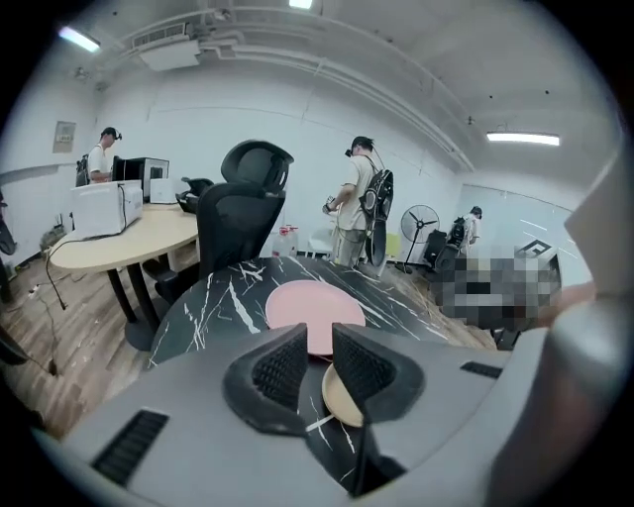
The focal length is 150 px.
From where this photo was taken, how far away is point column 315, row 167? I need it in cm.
203.2 centimetres
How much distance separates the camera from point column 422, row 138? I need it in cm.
220.8 centimetres
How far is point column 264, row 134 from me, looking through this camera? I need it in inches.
67.0 inches
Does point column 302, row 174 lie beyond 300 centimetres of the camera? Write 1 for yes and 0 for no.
0
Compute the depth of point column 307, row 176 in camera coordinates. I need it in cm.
205.5 centimetres
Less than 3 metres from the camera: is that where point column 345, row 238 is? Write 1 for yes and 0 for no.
1
